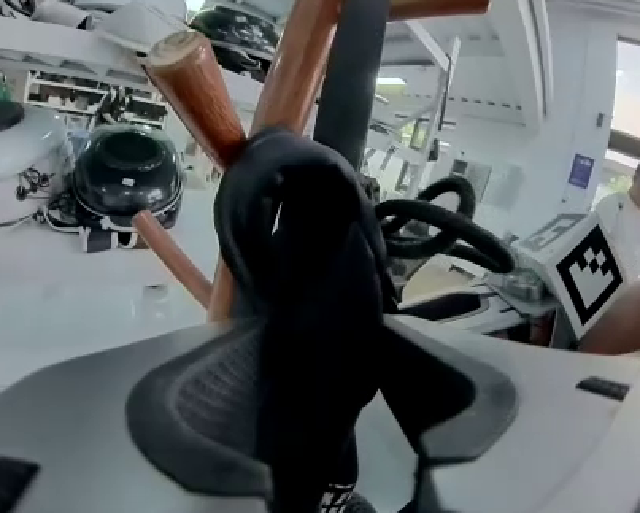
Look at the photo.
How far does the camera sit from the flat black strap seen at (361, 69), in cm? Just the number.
9.0
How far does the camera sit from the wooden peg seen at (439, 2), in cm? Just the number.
7.8
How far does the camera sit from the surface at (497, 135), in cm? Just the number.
286.0
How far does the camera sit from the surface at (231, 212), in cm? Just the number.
8.5
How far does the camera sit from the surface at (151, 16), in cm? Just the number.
20.4
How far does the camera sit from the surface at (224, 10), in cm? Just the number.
39.1
